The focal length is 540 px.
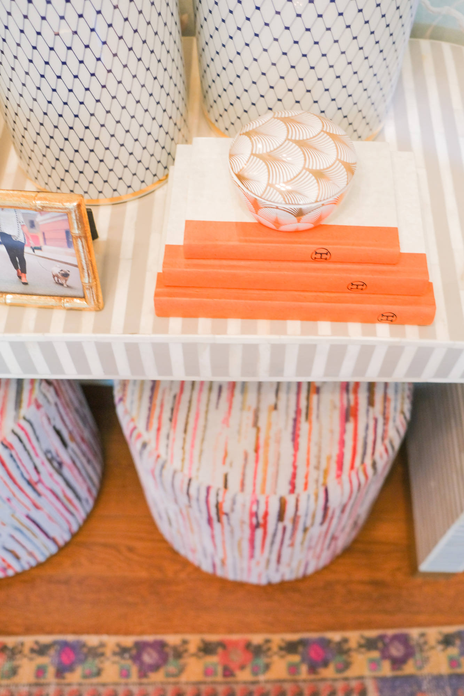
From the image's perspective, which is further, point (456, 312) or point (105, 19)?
point (456, 312)

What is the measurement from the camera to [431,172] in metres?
0.73

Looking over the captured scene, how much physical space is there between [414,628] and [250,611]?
35 cm

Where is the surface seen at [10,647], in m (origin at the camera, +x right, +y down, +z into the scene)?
(-0.46, 0.62, 1.12)

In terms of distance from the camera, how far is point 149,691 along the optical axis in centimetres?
108

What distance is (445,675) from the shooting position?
1.11 meters

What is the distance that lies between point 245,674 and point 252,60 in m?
1.10

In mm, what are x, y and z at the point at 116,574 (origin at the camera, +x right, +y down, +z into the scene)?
(-256, 503, 1202)

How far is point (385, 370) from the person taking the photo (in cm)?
69

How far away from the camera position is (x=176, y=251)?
625mm

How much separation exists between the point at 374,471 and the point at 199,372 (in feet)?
1.27

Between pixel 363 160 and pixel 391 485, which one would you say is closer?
pixel 363 160

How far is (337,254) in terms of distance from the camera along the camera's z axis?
0.61 metres

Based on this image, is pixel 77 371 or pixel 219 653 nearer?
pixel 77 371

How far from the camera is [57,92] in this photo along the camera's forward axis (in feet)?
1.92

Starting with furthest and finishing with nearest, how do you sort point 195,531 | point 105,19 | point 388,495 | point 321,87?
1. point 388,495
2. point 195,531
3. point 321,87
4. point 105,19

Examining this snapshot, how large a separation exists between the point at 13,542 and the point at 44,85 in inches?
35.0

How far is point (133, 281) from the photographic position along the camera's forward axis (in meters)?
0.68

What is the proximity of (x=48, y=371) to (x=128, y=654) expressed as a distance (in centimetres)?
73

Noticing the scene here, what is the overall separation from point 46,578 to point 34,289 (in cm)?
81

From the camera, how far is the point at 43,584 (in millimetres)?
1190

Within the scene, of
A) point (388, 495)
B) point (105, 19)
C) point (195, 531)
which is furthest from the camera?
point (388, 495)

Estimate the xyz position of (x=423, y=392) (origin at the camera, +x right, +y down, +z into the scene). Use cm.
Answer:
(44, 10, 123)
